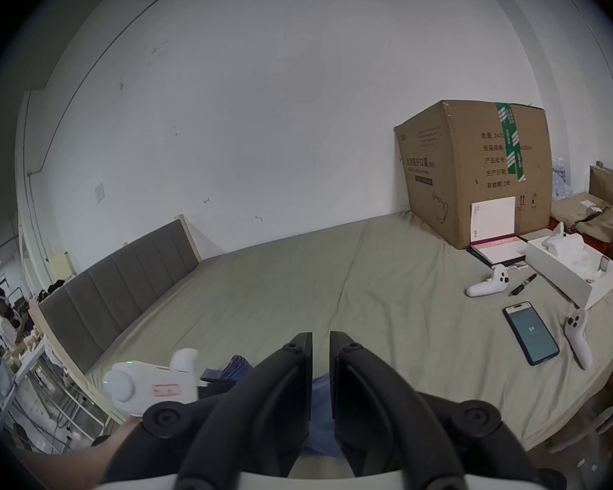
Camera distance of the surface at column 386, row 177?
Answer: 1.092 m
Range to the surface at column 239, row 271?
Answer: 0.990 m
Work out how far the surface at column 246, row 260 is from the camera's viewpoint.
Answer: 1.123 m
